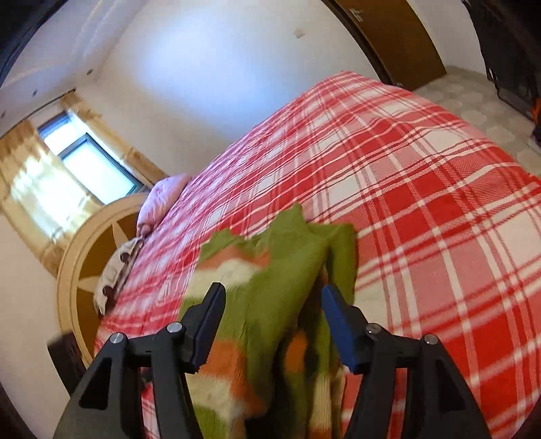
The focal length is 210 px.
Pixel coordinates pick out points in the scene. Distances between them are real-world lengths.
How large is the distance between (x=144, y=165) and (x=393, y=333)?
2376 millimetres

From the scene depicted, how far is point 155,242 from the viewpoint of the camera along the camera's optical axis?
1.03 meters

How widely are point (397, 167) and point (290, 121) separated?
58.1 centimetres

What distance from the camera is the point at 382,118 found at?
0.984 feet

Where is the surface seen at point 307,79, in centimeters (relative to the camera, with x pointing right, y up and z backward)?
(34.5, 151.8, -163.3)

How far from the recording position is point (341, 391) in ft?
0.38

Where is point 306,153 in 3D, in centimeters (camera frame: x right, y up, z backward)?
(7.1, 16.9, -42.0)

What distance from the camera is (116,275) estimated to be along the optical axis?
1.05 metres

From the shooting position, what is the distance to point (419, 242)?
5.93 inches

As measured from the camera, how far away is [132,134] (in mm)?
1823

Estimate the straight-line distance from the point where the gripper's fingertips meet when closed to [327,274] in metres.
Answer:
0.07

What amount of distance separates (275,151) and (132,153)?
1.99 m

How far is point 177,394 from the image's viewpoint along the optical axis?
0.141 ft

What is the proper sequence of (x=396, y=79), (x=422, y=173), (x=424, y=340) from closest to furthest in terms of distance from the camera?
(x=424, y=340)
(x=422, y=173)
(x=396, y=79)

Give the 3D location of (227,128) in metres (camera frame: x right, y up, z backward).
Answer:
(-0.510, 1.155, -2.059)

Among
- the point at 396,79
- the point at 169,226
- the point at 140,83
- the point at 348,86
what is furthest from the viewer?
the point at 140,83

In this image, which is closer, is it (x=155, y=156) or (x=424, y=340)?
(x=424, y=340)

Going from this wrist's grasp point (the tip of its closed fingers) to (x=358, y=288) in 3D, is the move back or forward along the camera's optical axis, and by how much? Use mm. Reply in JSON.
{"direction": "forward", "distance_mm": 40}

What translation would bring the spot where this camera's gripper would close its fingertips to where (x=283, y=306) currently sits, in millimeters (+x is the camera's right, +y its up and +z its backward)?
(7, -17, -14)

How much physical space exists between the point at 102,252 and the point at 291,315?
1812 mm

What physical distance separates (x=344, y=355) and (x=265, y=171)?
0.49m

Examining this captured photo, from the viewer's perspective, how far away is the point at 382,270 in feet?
0.53

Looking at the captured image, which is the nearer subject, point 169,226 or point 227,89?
point 169,226

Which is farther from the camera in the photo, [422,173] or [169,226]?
[169,226]

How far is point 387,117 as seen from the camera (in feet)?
0.96

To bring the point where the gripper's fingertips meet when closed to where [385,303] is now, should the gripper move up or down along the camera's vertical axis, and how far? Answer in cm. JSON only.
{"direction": "down", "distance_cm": 2.1}

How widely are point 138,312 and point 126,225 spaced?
1319 mm
